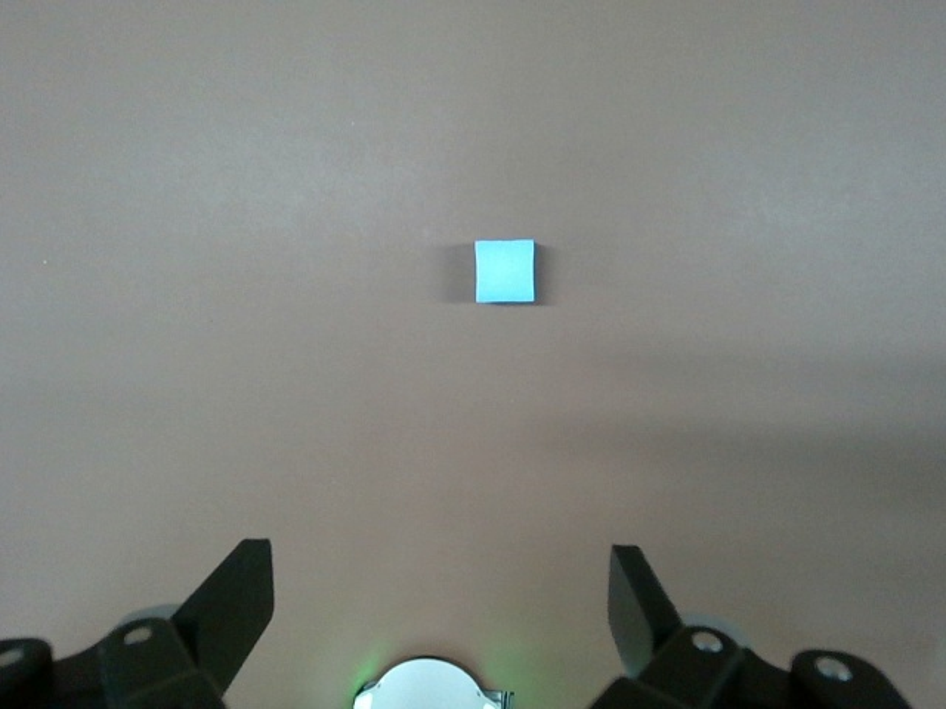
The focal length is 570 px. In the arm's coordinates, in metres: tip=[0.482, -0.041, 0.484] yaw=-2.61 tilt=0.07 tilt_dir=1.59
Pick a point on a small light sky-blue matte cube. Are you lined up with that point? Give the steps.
Small light sky-blue matte cube: at (504, 262)
Where the gripper would land: (483, 352)
Gap right in the image ≈ 0.026 m
Gap up in the image ≈ 0.099 m
Image right, in the arm's axes = (cos(yaw), sin(yaw)) = (cos(-2.61), sin(-2.61)) = (-0.862, -0.507)
Image up, in the arm's axes = (-sin(yaw), cos(yaw)) = (0.507, -0.862)
Move = gap right × image right + gap up × image up = 0.026 × (-0.862, -0.507) + 0.099 × (0.507, -0.862) = (0.028, -0.099) m
New position = tip + move = (0.482, -0.041) + (0.028, -0.099) = (0.510, -0.140) m
Distance to move = √(0.028² + (-0.099)²) = 0.103 m
Lined up (within 0.02 m)? 0.103 ≥ 0.02, so no
